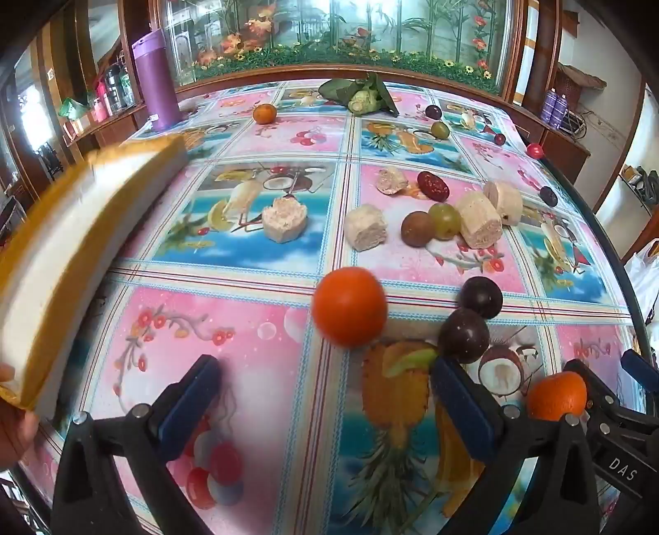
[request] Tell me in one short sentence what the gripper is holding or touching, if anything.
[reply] The gripper does not appear to be holding anything.
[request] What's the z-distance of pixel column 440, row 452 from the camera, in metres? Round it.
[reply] 0.09 m
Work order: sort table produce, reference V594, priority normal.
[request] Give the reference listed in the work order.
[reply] V594
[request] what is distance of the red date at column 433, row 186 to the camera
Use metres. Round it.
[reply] 0.18 m
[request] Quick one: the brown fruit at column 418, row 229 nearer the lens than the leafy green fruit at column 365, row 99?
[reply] yes
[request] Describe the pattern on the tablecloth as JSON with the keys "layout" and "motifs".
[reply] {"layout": "pink and blue squares separated by striped bands", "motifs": ["fruit", "berries"]}
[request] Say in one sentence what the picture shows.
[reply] Black robot grippers reach over a table with a colourful printed cloth, on which various fruits and pale chunks are scattered, while a hand holds a yellow-edged, white object at the left.
